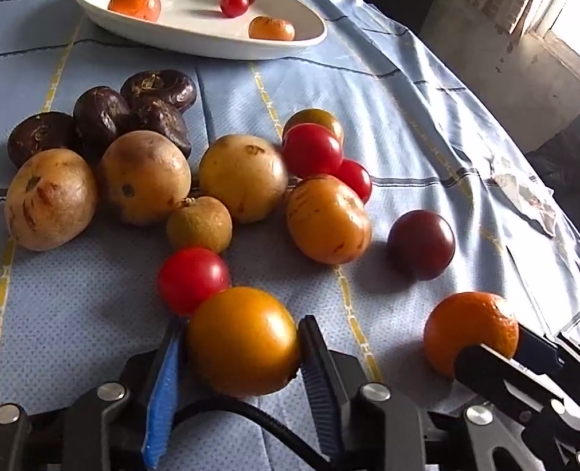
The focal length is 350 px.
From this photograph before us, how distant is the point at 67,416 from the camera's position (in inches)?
2.35

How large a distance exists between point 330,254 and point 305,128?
67mm

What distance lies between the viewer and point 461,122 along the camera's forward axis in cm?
37.8

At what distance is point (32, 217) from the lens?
0.11 m

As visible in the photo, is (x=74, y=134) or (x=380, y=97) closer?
(x=74, y=134)

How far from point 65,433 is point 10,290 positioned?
0.296ft

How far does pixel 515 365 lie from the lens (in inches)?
4.51

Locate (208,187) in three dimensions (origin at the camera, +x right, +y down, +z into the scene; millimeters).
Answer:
(-37, -22, 158)

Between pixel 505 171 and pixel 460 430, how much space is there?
37.2cm

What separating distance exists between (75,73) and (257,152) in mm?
166

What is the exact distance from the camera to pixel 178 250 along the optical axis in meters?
0.13

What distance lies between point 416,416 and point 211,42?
25.1 cm

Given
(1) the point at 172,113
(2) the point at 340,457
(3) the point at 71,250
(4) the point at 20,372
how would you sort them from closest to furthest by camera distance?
(2) the point at 340,457
(4) the point at 20,372
(3) the point at 71,250
(1) the point at 172,113

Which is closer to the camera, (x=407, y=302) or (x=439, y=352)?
(x=439, y=352)

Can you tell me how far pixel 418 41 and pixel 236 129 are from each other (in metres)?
0.44

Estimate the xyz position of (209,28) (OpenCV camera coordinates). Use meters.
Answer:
(-0.072, -0.202, 0.293)

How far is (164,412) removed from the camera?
0.253 feet

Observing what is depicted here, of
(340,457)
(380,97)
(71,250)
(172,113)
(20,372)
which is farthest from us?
(380,97)

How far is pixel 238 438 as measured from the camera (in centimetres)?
10.8

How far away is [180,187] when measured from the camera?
14.1cm

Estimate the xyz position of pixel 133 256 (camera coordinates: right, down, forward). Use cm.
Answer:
(-6.8, 0.9, 14.3)

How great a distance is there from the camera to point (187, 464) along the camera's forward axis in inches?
3.75

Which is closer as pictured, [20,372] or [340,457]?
[340,457]
